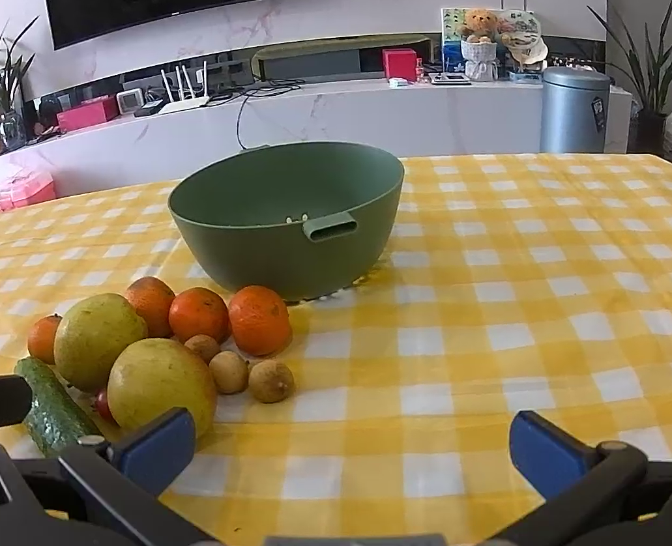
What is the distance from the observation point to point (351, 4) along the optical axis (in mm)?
1748

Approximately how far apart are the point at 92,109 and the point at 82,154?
0.219 metres

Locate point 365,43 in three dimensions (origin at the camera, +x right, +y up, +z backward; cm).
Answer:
(11.2, 94.1, -184.2)

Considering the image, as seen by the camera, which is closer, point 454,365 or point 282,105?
point 454,365

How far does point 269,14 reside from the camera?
177.5 cm

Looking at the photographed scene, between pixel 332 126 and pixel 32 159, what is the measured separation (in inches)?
52.64

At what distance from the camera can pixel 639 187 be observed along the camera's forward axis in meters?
0.523

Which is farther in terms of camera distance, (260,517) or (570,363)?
(570,363)

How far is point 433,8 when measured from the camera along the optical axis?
5.708ft

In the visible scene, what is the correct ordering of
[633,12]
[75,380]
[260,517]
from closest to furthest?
[260,517]
[75,380]
[633,12]

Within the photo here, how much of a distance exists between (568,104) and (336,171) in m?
1.359

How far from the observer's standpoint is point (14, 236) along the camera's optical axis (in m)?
0.598

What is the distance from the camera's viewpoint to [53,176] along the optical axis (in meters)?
1.874

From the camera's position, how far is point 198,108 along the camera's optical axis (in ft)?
5.698

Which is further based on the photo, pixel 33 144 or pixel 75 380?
pixel 33 144

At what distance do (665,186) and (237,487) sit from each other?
0.600m

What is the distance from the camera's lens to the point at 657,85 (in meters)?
1.623

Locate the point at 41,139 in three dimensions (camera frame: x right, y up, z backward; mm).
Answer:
(-1363, 629, -1903)

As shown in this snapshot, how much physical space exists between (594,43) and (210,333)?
2140 mm

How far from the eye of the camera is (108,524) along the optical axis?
6.6cm

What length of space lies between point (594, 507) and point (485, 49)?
1950 millimetres

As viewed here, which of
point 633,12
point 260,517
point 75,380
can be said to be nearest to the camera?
point 260,517

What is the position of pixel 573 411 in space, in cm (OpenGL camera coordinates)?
(13.8, -8.0, -25.2)
